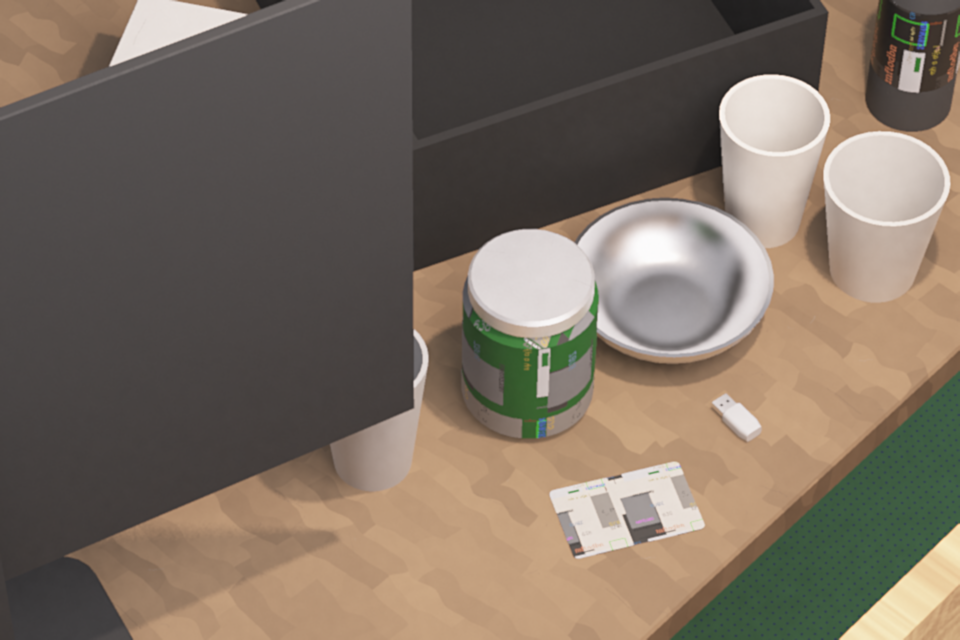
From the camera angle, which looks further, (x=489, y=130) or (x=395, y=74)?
(x=489, y=130)

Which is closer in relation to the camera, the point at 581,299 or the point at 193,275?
the point at 193,275

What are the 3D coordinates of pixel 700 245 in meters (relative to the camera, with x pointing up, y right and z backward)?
(0.049, 0.146, -2.243)

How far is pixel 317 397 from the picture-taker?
1948mm

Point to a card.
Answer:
(626,510)

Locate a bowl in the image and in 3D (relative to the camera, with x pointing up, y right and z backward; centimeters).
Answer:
(676,279), at (2.7, 13.0, -223.7)

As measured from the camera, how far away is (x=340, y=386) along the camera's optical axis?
1.952 m

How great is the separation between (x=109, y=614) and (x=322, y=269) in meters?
0.314

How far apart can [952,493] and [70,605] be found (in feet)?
3.865

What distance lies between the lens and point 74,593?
6.778 feet

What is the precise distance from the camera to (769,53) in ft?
7.339

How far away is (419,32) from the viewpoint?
2.378 m

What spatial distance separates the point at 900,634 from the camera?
1477 millimetres

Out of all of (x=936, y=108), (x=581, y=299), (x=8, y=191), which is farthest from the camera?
(x=936, y=108)

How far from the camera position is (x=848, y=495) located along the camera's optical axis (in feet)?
9.927

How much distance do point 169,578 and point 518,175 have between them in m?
0.358

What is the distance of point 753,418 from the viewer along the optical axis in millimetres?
2157

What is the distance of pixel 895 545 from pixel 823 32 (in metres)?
0.853

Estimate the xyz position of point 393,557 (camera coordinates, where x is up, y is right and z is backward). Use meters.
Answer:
(-0.147, -0.054, -2.098)
